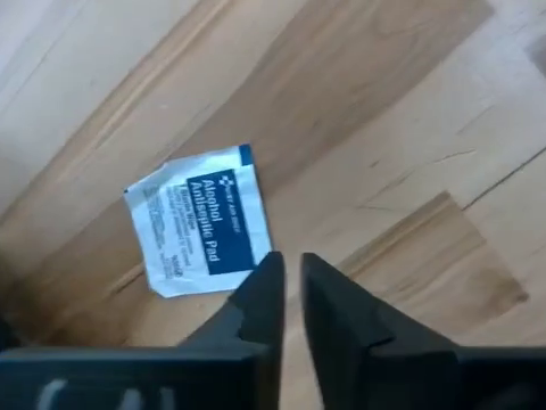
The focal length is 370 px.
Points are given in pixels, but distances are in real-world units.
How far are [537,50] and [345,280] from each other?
0.283 ft

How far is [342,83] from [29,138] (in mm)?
121

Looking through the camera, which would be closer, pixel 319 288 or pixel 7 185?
pixel 319 288

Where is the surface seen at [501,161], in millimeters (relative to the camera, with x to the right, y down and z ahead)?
(68, -13, 112)

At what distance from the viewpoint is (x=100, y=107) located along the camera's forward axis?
0.134m

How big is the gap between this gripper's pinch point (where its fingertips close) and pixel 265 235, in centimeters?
2.5

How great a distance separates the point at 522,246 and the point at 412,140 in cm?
4.7

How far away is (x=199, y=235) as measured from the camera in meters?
0.135

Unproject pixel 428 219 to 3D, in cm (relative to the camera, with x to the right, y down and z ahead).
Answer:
(5.0, 0.5, 11.9)

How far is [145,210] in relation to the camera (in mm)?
137

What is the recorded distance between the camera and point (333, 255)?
127 millimetres

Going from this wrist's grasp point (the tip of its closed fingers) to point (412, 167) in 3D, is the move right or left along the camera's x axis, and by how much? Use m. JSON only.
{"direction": "right", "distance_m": 0.037}

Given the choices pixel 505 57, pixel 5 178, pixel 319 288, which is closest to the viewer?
pixel 319 288

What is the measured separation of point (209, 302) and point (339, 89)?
89mm

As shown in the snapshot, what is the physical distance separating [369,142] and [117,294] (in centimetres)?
11.2

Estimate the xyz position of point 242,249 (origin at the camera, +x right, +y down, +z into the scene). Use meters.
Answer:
(-0.011, 0.016, 0.133)

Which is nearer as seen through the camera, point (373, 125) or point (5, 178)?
point (373, 125)

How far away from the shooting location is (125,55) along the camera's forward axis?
0.421 ft

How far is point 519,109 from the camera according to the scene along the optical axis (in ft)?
0.357

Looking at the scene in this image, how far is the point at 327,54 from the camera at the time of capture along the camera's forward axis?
11.6cm

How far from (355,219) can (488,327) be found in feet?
0.183

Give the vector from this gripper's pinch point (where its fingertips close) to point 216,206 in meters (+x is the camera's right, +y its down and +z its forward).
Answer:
(-0.027, -0.020, 0.022)

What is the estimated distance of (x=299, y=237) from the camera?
12.8 cm

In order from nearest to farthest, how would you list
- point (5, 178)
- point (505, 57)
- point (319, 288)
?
point (319, 288), point (505, 57), point (5, 178)

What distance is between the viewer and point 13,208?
149mm

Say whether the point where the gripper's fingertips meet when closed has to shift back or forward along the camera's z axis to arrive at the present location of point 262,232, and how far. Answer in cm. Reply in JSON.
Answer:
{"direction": "forward", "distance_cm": 2.1}

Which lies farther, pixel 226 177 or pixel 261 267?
pixel 226 177
